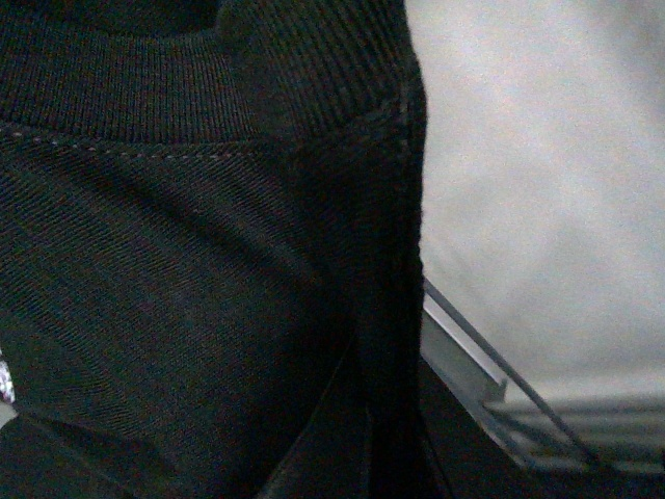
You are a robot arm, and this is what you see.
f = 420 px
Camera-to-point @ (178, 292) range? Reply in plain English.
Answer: The point @ (178, 292) is at a depth of 9.0 centimeters.
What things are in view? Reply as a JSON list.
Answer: ["dark fabric with ribbed band and stitching", "blurry pale surface", "grey bars or edges", "small whitish patch at left edge"]
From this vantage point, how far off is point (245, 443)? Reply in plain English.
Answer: The depth of point (245, 443) is 9.7 centimeters.
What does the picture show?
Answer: A dark, ribbed-edged piece of fabric with a line of stitching fills the left side up close, with a blurry pale surface and some grey bars or edges behind it on the right.
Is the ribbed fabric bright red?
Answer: No, it's black or very dark.
